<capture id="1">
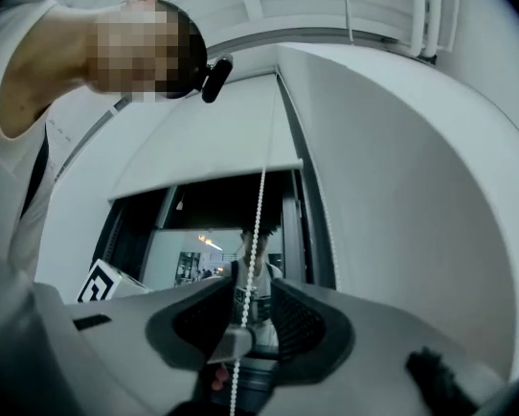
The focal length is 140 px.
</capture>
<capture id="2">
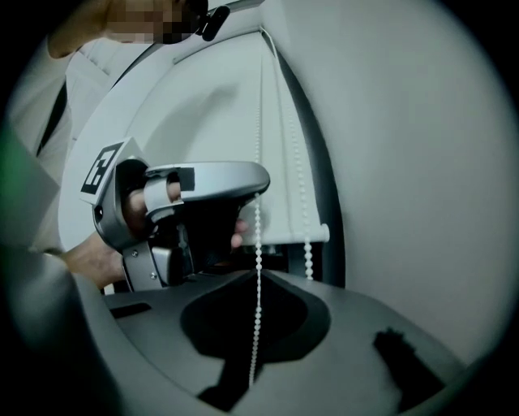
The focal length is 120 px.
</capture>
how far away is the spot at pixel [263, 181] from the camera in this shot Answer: About 10.8 centimetres from the camera.
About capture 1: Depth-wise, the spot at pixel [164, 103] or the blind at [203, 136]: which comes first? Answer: It's the blind at [203, 136].
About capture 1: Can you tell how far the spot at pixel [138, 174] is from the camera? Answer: It's 46.0 centimetres away.
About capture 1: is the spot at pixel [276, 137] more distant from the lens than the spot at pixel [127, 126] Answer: No
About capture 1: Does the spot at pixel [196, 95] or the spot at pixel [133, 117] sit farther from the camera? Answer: The farther one is the spot at pixel [196, 95].
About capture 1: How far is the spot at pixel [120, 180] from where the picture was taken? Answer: That's 48.6 centimetres.
